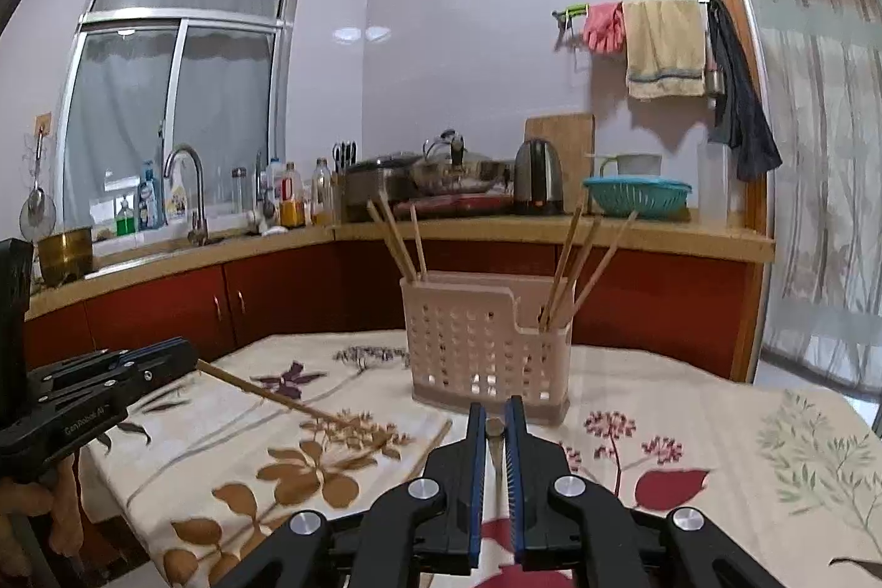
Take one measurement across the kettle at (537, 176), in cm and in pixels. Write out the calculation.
Physical size ≈ 13.5 cm
Opposite edges: (514, 176), (562, 176)
Size in the image = 562 − 514 = 48 px
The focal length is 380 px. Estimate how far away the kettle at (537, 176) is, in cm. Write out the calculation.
Distance from the camera = focal length × physical size / size in the image = 380 × 13.5 / 48 = 106.9 cm
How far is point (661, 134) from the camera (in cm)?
102.5
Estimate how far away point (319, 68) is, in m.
1.415
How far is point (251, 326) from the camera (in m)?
0.895
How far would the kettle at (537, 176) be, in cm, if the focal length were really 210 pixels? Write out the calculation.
Distance from the camera = focal length × physical size / size in the image = 210 × 13.5 / 48 = 59.1 cm
